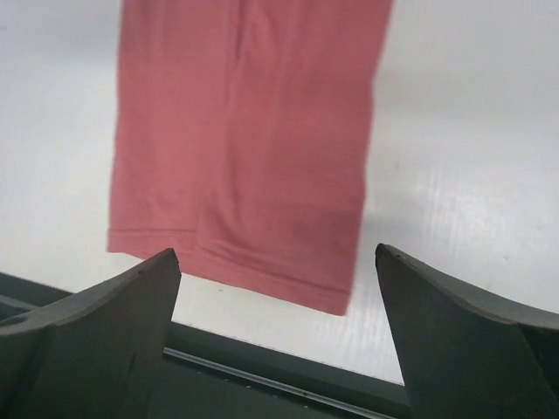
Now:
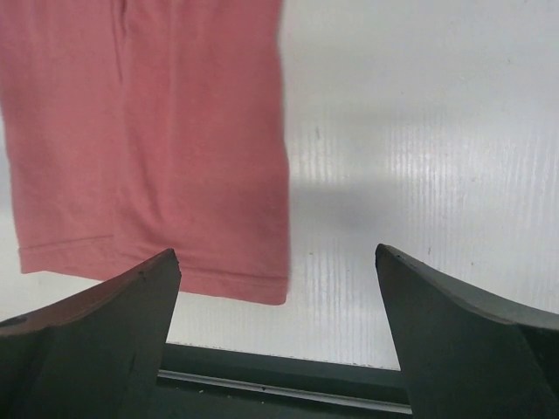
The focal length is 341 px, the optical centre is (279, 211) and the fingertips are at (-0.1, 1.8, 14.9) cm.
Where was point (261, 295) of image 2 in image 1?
[324, 304]
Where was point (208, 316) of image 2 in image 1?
[270, 317]
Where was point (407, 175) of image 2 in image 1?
[475, 215]
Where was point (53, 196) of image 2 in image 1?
[146, 188]
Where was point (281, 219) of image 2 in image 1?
[352, 238]
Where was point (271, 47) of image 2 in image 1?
[366, 87]
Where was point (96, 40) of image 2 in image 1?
[211, 61]
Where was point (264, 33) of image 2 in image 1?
[362, 74]
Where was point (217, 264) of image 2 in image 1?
[286, 270]
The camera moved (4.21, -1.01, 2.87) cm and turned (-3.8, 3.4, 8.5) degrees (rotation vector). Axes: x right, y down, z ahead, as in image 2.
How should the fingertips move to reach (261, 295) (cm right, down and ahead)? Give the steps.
In image 1: (324, 304)
Lens distortion: small
Corrected for the turn = (324, 304) rotated by (3.8, -3.4, -8.5) degrees = (314, 274)
Shift in x = 314 - 261 = 53 px
Pixels from centre = 314 - 279 = 35 px
Depth = (focal length · move right - pixels from centre · move ahead) / shift = (341 · 4.21 - 35 · 2.87) / 53 = (1435.61 - 100.45) / 53 = 1335.16 / 53 = 25.2 cm
Right of the camera = (x - centre x) · depth / focal length = (261 - 279) · 25.2 / 341 = -1.3 cm
Down from the camera = (y - centre y) · depth / focal length = (295 - 211) · 25.2 / 341 = 6.2 cm
Offset = (right, down, depth) - fingertips = (-1.3, 6.2, 25.2) - (-0.1, 1.8, 14.9) = (-1.2, 4.4, 10.3) cm
Would the fingertips close on that exact spot? no
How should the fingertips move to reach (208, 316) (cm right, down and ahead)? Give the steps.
In image 1: (270, 317)
Lens distortion: small
Corrected for the turn = (270, 317) rotated by (3.8, -3.4, -8.5) degrees = (264, 295)
Shift in x = 264 - 208 = 56 px
Pixels from centre = 264 - 279 = -15 px
Depth = (focal length · move right - pixels from centre · move ahead) / shift = (341 · 4.21 - (-15) · 2.87) / 56 = (1435.61 - (-43.05)) / 56 = 1478.66 / 56 = 26.4 cm
Right of the camera = (x - centre x) · depth / focal length = (208 - 279) · 26.4 / 341 = -5.5 cm
Down from the camera = (y - centre y) · depth / focal length = (316 - 211) · 26.4 / 341 = 8.1 cm
Offset = (right, down, depth) - fingertips = (-5.5, 8.1, 26.4) - (-0.1, 1.8, 14.9) = (-5.4, 6.3, 11.5) cm
Would the fingertips close on that exact spot? no
